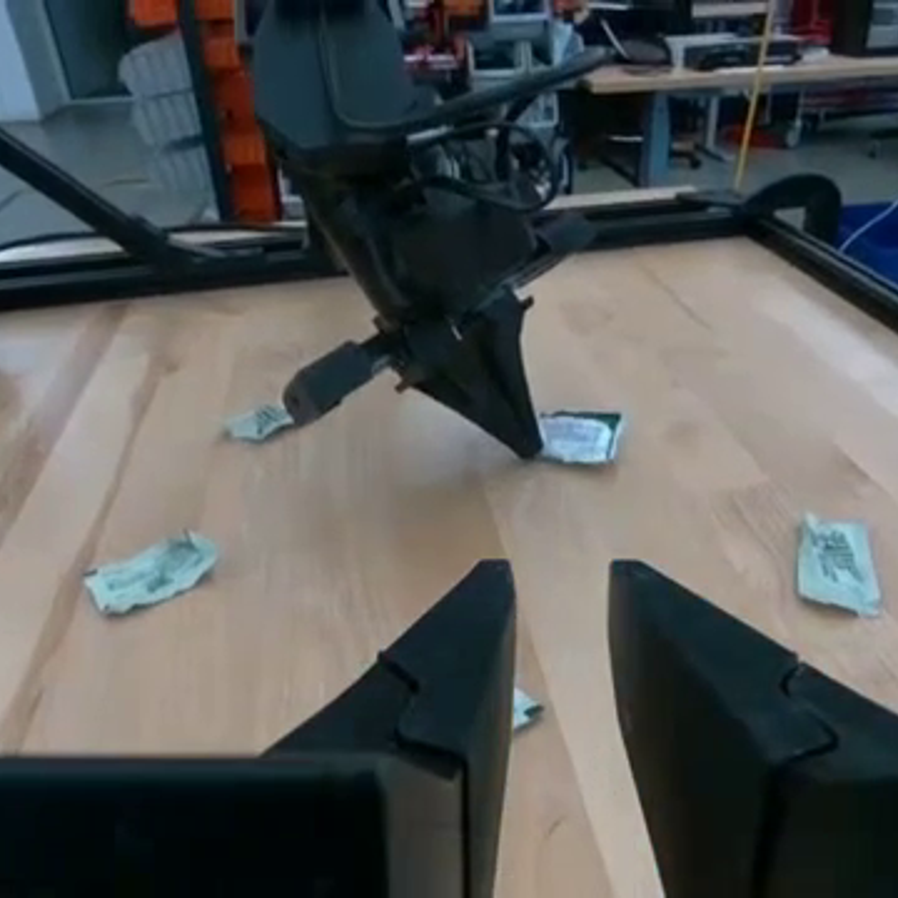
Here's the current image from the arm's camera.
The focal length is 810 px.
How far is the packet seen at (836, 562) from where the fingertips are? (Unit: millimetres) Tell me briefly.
About 274 mm.
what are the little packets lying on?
a light wooden tabletop
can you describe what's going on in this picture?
a black robot arm is reaching down to a small packet, with several similar pale green packets scattered around. the dark jaws of another gripper are in the foreground. behind them is a cluttered work area with desks, orange bins and other equipment.
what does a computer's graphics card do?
it processes and renders the images that get shown on the screen.
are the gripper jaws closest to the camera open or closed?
open
